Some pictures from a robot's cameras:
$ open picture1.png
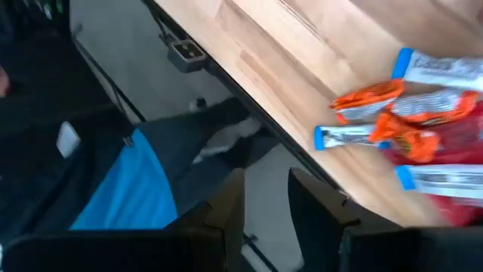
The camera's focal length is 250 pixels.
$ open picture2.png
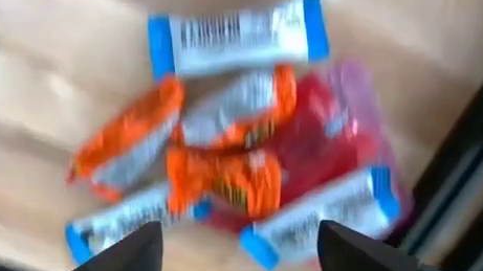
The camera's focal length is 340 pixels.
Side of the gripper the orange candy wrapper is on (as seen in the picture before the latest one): right
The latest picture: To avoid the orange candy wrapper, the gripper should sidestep right.
